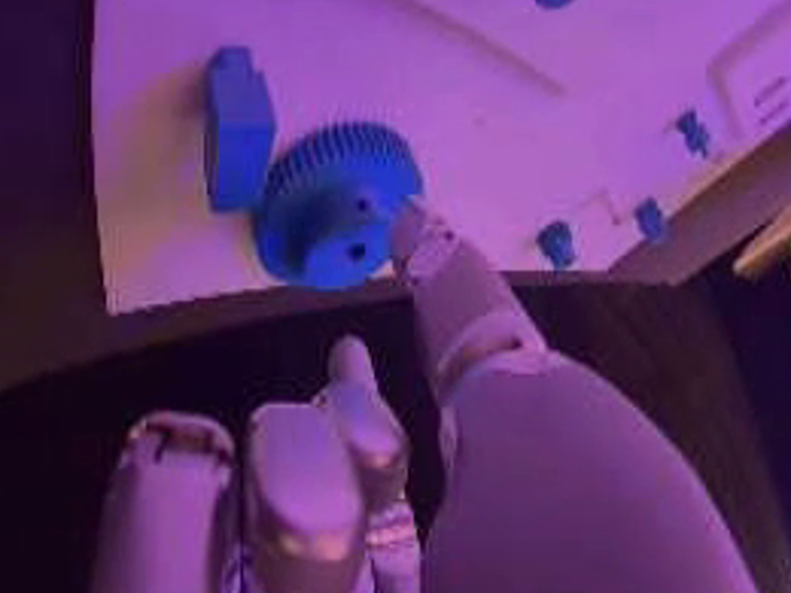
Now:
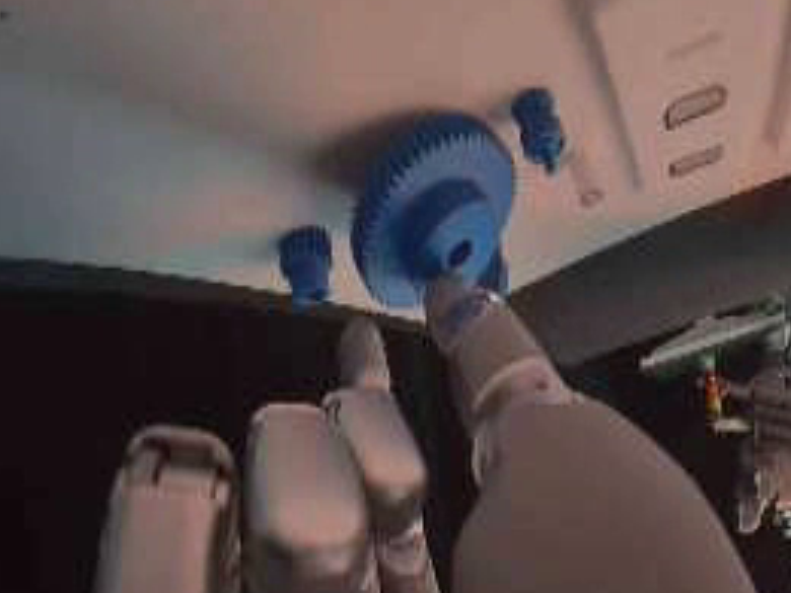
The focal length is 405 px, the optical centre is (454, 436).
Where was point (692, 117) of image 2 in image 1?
[769, 94]
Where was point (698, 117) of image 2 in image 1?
[772, 93]
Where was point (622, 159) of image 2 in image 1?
[729, 126]
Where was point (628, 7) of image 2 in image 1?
[738, 68]
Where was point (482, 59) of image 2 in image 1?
[668, 107]
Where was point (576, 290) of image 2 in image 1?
[697, 214]
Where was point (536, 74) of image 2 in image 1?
[691, 104]
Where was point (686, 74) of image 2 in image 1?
[765, 79]
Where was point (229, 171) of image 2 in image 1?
[537, 193]
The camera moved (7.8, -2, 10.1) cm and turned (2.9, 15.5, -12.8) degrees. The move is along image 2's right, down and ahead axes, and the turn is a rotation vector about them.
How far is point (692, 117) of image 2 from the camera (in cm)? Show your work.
Match in image 1: (769, 94)
Lens distortion: too large to triangulate
Depth by eye ≈ 11.1 cm
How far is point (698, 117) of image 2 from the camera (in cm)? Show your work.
Match in image 1: (772, 93)
Lens distortion: too large to triangulate
Depth by eye ≈ 11.1 cm
